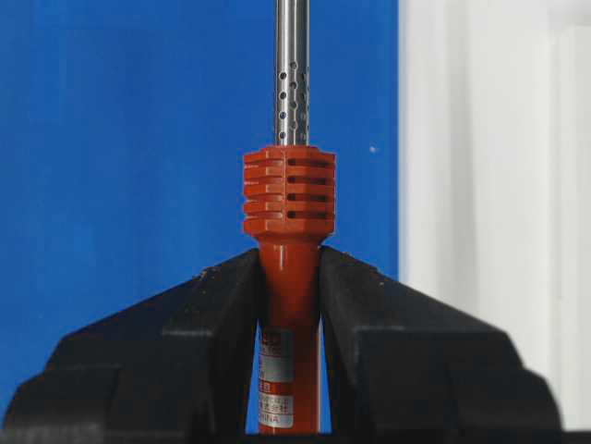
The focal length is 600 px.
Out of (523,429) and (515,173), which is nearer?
(523,429)

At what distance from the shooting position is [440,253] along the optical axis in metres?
0.315

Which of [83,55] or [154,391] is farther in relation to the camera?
[83,55]

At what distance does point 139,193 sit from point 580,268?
0.747ft

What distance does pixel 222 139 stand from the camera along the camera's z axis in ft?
0.997

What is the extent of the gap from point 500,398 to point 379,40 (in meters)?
0.277

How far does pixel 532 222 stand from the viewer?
0.323 meters

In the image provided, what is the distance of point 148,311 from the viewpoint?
9.3cm

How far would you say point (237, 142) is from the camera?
30.5 cm

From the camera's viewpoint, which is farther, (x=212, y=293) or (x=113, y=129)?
(x=113, y=129)

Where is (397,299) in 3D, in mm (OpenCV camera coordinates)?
(17, 11, 98)

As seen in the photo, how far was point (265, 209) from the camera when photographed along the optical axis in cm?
14.8

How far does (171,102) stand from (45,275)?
104 millimetres

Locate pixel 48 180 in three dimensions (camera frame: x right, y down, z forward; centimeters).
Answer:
(-11.8, -2.4, 29.1)

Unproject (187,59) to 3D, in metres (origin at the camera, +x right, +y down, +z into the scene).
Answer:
(-0.053, -0.086, 0.304)

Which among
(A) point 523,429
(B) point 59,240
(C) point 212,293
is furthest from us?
(B) point 59,240

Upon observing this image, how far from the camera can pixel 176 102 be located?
302 mm

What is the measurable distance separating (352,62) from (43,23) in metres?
0.156

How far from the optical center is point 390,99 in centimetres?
31.7

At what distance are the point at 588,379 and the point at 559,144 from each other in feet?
0.406

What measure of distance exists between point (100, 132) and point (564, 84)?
248 mm

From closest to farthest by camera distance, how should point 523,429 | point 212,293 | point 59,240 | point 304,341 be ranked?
point 523,429 → point 212,293 → point 304,341 → point 59,240

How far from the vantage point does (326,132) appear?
311 millimetres
